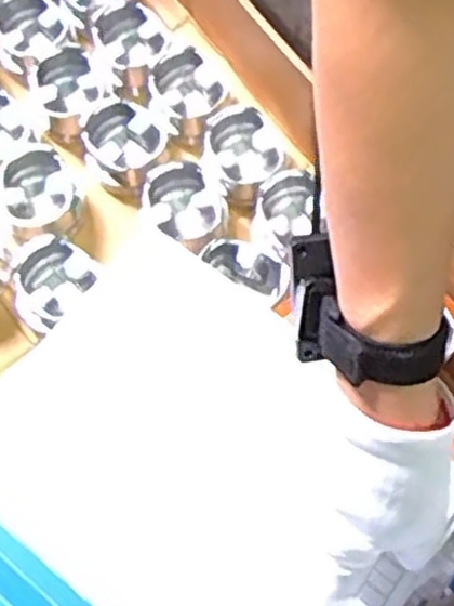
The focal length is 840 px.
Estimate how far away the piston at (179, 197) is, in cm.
74.6
